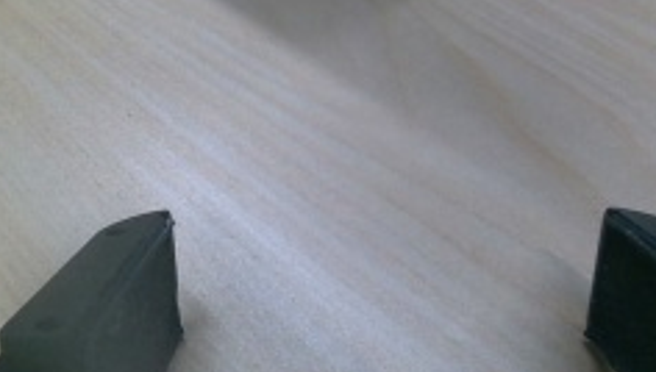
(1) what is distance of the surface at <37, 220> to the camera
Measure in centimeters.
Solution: 11.7 cm.
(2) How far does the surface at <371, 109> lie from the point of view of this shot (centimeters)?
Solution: 13.0 cm.
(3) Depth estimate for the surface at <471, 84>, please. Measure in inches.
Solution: 5.2 in.
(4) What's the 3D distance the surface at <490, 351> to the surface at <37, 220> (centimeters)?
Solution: 8.8 cm.
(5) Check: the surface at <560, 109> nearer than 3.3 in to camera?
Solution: No.
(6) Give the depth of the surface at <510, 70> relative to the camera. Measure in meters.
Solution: 0.135 m.
